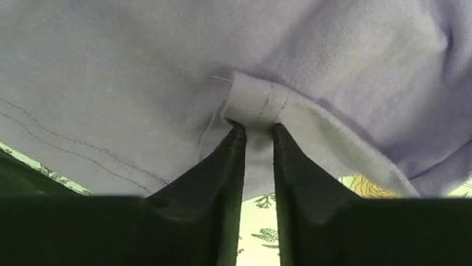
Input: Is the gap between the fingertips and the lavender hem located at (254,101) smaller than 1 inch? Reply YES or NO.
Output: YES
